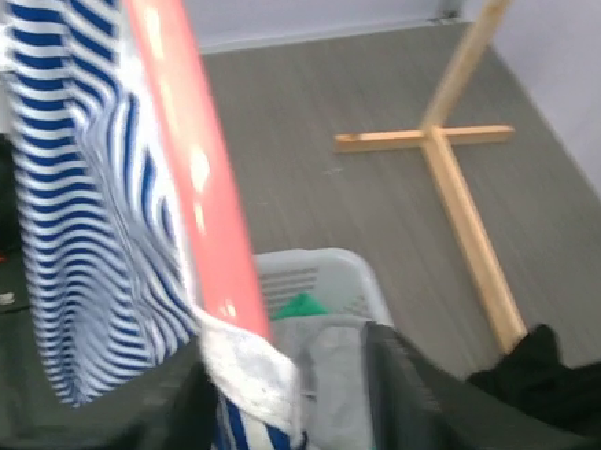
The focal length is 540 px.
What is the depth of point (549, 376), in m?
0.53
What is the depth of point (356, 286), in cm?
54.2
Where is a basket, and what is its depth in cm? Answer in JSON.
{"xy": [338, 277], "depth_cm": 55.2}
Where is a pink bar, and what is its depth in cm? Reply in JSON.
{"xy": [191, 135], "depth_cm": 9.9}
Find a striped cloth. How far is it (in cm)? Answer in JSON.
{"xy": [61, 131], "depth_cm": 17.3}
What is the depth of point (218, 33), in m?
0.84
